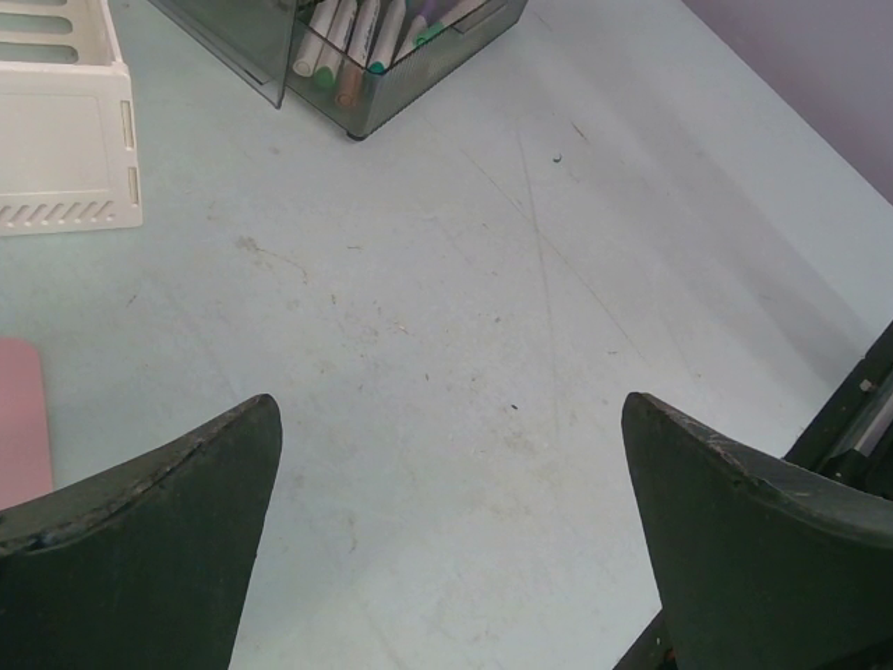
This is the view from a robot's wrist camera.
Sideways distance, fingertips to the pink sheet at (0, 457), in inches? Left 6.6 in.
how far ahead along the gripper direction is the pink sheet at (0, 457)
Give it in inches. 1.0 in.
